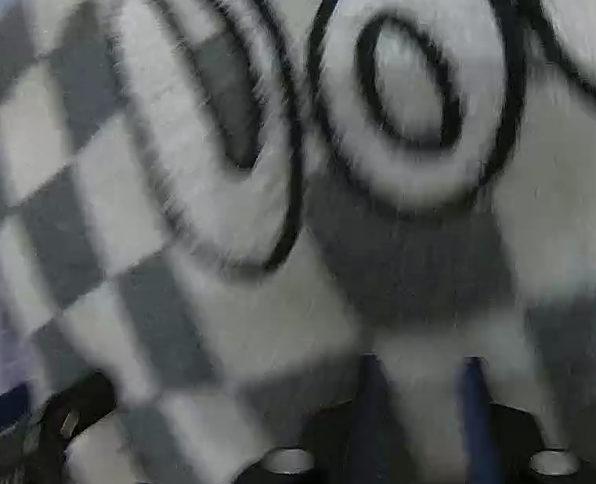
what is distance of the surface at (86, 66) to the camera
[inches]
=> About 6.5 inches.
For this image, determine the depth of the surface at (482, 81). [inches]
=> 4.0 inches.
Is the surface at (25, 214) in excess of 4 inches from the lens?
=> Yes
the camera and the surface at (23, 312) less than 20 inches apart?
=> Yes
